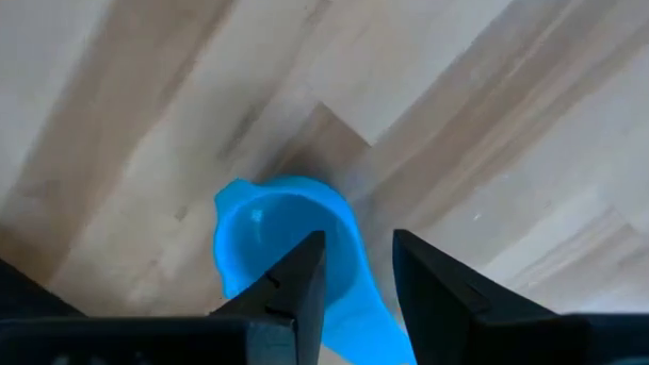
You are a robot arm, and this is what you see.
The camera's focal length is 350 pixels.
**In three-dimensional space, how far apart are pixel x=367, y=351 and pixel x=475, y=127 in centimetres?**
12.0 centimetres

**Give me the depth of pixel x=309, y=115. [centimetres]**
16.6 centimetres

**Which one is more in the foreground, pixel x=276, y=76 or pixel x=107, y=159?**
Pixel x=276, y=76

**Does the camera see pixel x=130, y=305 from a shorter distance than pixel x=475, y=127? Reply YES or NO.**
NO

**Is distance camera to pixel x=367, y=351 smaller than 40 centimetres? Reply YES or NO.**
YES

